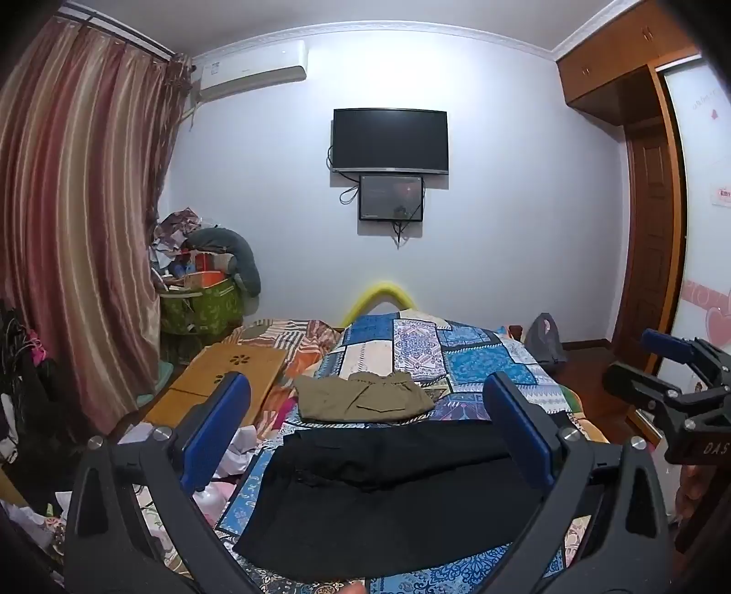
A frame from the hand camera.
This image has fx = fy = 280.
Is the spot at (314, 246) less than 3 meters away from where the picture was taken?
=> Yep.
Is the spot at (261, 303) less than 5 meters away from where the picture was taken?
=> Yep.
Is the spot at (505, 160) less than 1 meter away from where the picture was taken?
=> Nope.
